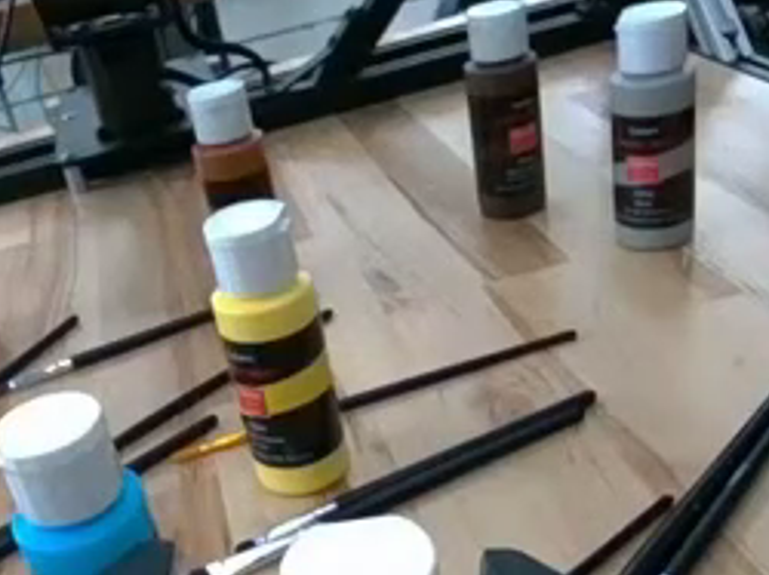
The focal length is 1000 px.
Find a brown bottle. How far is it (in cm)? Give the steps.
Position in the image: (502, 72)
Edge pixels: (494, 1), (513, 215)
Size in pixels = sqrt((513 - 494)^2 + (215 - 1)^2) = 215 px
True size: about 9.9 cm
Distance = focal length * true size / size in pixels = 1000 * 9.9 / 215 = 46.0 cm
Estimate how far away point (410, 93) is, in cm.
70.7
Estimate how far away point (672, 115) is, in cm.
41.0
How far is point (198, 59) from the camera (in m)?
0.827
